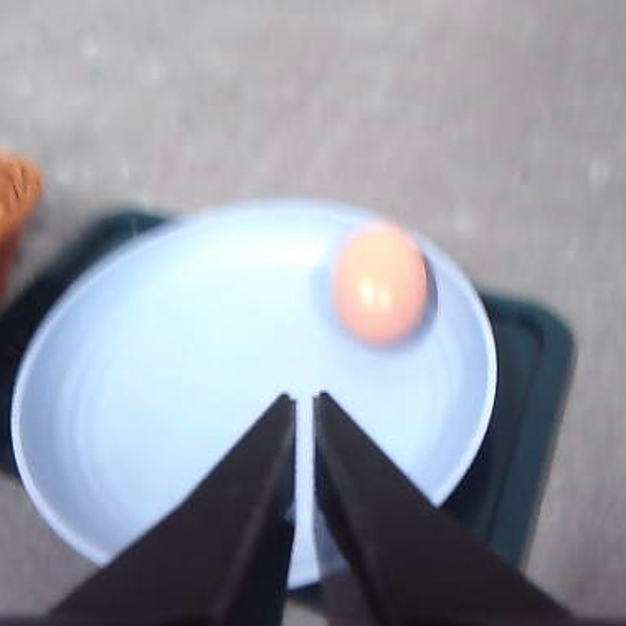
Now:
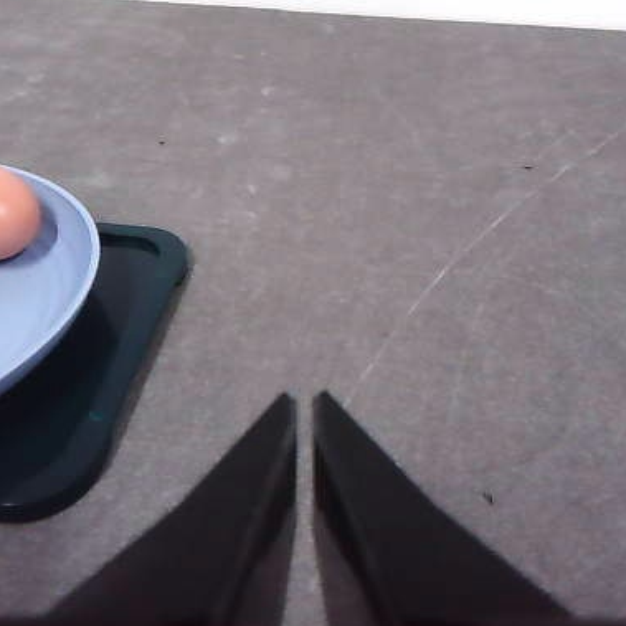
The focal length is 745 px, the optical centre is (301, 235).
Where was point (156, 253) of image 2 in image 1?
[539, 340]
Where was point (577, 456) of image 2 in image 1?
out of view
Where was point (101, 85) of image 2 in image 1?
[453, 90]
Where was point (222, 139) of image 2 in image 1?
[593, 172]
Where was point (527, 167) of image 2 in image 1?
out of view
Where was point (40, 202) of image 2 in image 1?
[423, 275]
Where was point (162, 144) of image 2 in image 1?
[526, 177]
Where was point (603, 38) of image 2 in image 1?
out of view
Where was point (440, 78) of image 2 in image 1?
out of view
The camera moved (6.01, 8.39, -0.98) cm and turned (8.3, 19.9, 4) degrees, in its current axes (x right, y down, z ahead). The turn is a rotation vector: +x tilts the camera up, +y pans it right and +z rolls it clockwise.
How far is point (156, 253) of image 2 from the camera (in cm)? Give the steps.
Same point in image 1: (539, 340)
Lens distortion: small
Without the rotation = (539, 340) rotated by (-8.3, -19.9, -4) degrees = (286, 438)
Parallax in y = 438 − 253 = 185 px
Pixels from centre = 438 − 235 = 203 px
Depth = (focal length × move down − pixels from centre × move ahead) ÷ parallax = (745 × 8.39 − 203 × (-0.98)) ÷ 185 = (6250.55 − (-198.94)) ÷ 185 = 6449.49 ÷ 185 = 34.9 cm
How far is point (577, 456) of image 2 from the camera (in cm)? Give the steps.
Same point in image 1: out of view, so can't triangulate
Estimated depth ≈ 27.1 cm
